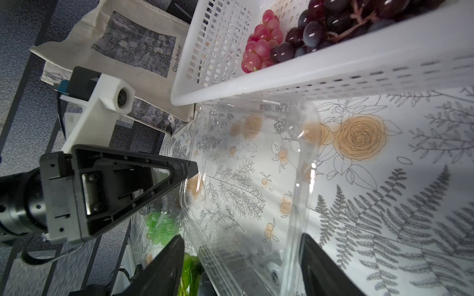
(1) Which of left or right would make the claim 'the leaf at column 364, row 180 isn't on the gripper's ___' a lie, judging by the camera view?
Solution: right
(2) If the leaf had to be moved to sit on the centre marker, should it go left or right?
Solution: left
